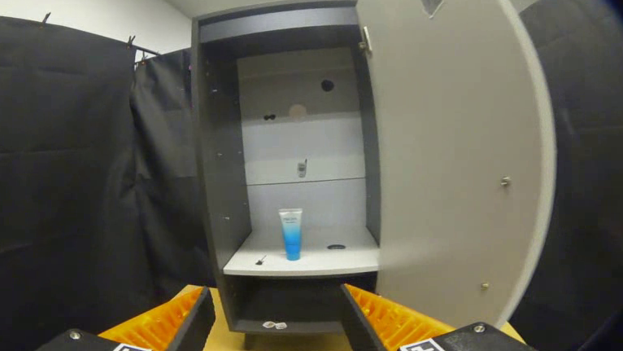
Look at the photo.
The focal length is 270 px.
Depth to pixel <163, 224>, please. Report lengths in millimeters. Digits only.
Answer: 990
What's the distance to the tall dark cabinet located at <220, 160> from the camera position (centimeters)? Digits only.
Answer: 55.6
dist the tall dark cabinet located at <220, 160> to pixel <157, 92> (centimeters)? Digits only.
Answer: 83.8
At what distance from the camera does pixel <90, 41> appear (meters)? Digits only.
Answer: 0.746
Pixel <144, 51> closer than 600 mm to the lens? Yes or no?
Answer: No
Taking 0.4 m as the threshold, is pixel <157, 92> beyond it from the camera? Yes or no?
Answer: Yes
